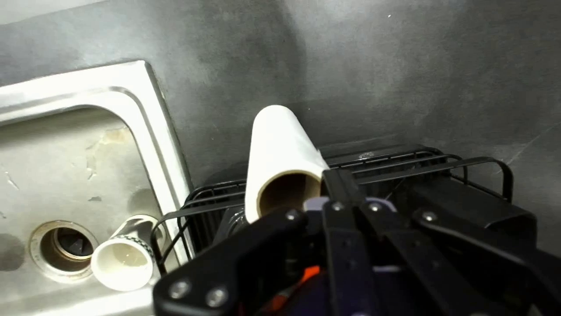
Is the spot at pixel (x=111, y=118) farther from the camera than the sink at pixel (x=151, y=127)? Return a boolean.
True
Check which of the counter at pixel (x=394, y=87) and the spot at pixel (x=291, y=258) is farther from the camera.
counter at pixel (x=394, y=87)
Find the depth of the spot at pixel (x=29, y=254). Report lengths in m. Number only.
0.559
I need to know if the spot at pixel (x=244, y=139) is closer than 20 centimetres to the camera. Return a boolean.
False
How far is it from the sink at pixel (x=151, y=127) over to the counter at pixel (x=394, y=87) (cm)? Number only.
27.7
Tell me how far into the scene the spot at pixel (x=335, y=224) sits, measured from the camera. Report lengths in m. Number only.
0.113
